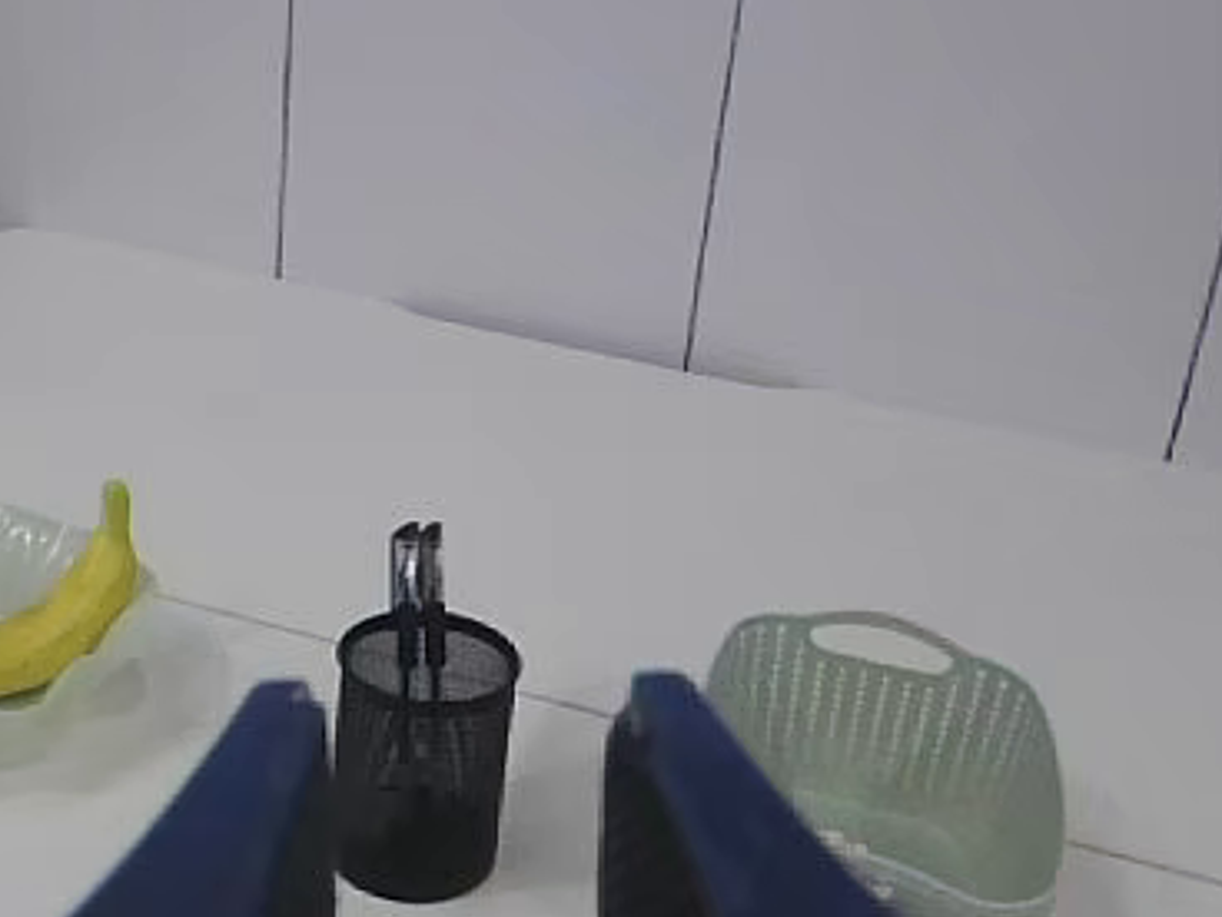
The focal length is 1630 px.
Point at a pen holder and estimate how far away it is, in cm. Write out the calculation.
Location: (423, 762)
Opposite edges: (418, 902), (430, 653)
Apparent size = √((430 − 418)² + (902 − 653)²) = 249 px
Physical size ≈ 10.9 cm
Distance = focal length × physical size ÷ apparent size = 1630 × 10.9 ÷ 249 = 71.4 cm
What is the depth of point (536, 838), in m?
0.782
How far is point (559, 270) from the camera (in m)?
1.456
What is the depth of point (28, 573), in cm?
92.0
